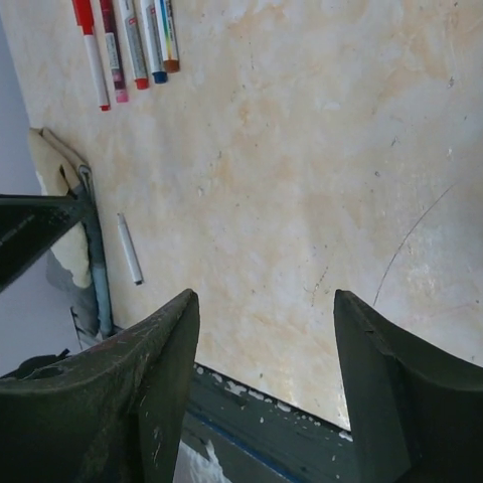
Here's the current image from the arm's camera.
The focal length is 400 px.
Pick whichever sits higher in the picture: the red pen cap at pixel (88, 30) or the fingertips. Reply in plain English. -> In the picture, the red pen cap at pixel (88, 30) appears higher than the fingertips.
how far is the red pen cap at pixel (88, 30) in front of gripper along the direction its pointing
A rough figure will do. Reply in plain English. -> The forward offset of the red pen cap at pixel (88, 30) from the gripper's fingertips along the tool axis is 33 centimetres.
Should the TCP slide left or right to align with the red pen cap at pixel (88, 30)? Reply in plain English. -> To grasp the red pen cap at pixel (88, 30), the jaws have to slide left.
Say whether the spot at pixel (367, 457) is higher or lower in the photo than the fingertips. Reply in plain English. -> In the photo, the spot at pixel (367, 457) appears lower than the fingertips.
